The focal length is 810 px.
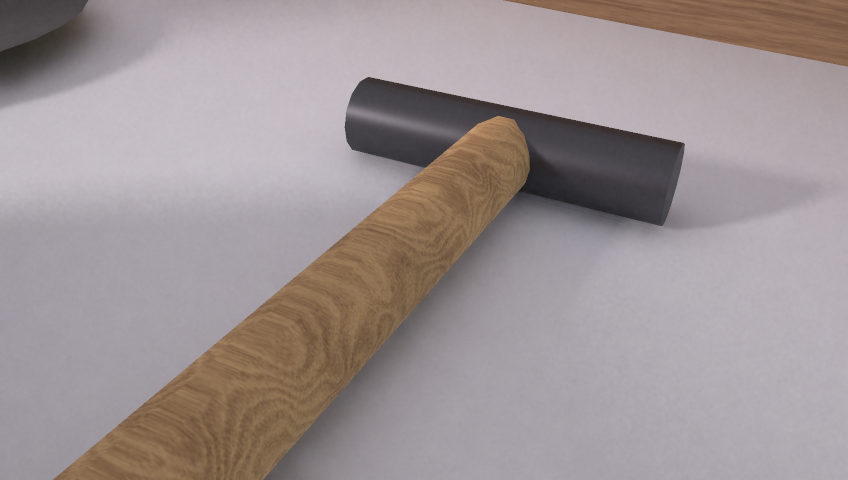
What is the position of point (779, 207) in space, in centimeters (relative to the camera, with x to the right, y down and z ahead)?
(12.0, -1.1, 27.2)

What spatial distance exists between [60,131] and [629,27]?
31.6 centimetres

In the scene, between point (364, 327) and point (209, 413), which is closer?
point (209, 413)

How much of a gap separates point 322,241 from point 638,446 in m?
0.11

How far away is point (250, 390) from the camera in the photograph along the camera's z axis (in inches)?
5.65

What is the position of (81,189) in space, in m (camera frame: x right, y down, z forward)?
(-0.109, -0.016, 0.258)

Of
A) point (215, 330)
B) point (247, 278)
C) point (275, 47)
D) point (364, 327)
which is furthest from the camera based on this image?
point (275, 47)

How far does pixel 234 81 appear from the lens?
1.158 ft

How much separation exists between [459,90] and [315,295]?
0.21 m

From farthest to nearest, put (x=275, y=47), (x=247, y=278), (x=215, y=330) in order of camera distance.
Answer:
1. (x=275, y=47)
2. (x=247, y=278)
3. (x=215, y=330)

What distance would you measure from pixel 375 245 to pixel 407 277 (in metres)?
0.01

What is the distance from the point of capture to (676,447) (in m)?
0.17

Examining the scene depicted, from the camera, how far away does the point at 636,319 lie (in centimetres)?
21.1

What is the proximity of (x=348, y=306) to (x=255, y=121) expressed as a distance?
6.50 inches

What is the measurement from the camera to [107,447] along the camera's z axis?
12.8cm

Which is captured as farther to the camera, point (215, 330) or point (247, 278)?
point (247, 278)

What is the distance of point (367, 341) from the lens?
0.17 metres

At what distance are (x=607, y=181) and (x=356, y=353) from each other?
113 mm

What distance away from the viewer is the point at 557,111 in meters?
0.34

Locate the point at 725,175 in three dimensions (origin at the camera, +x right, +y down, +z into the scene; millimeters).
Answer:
(109, -23, 293)

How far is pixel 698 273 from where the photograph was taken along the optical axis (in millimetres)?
232

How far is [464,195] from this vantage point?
218 millimetres
